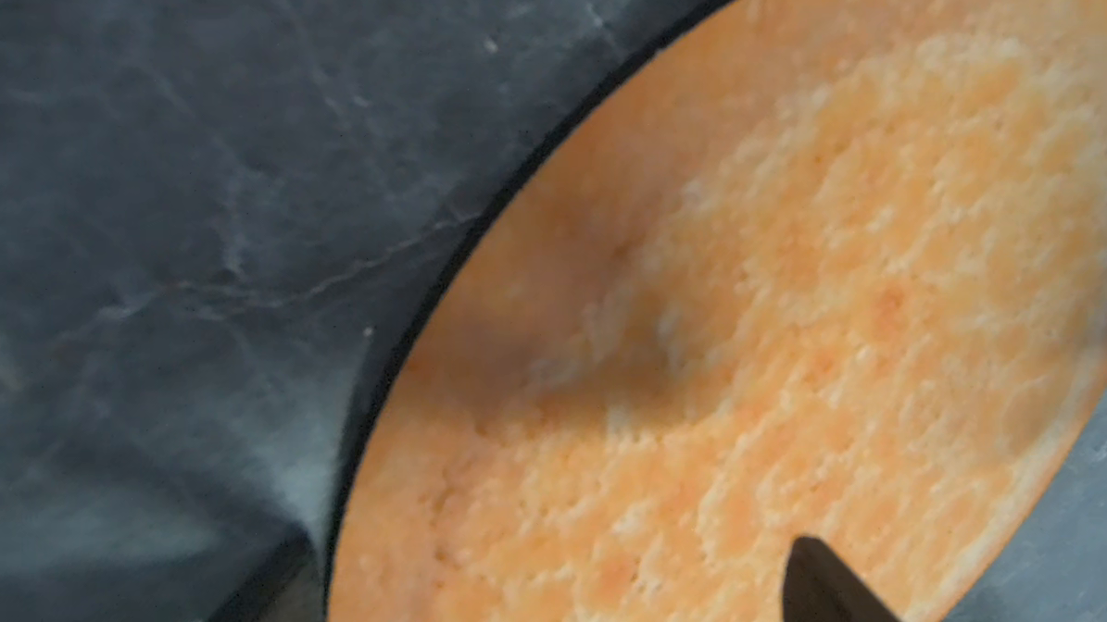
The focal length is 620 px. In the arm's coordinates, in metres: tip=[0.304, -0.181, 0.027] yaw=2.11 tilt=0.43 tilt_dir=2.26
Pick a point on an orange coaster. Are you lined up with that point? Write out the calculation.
Orange coaster: pixel (787, 316)
Going straight down, the gripper lands at: (514, 548)
Gap right in the image ≈ 0.049 m
Gap up in the image ≈ 0.029 m
Image right, in the arm's axes = (cos(yaw), sin(yaw)) = (cos(2.11), sin(2.11)) = (-0.513, 0.858)
Image up, in the arm's axes = (-sin(yaw), cos(yaw)) = (-0.858, -0.513)
Move = gap right · image right + gap up · image up = 0.049 · (-0.513, 0.858) + 0.029 · (-0.858, -0.513) = (-0.050, 0.027) m
Target = tip + move = (0.304, -0.181) + (-0.050, 0.027) = (0.254, -0.154) m
Distance to move = √((-0.050)² + 0.027²) = 0.057 m
Lined up (within 0.02 m)? 0.057 ≥ 0.02, so no
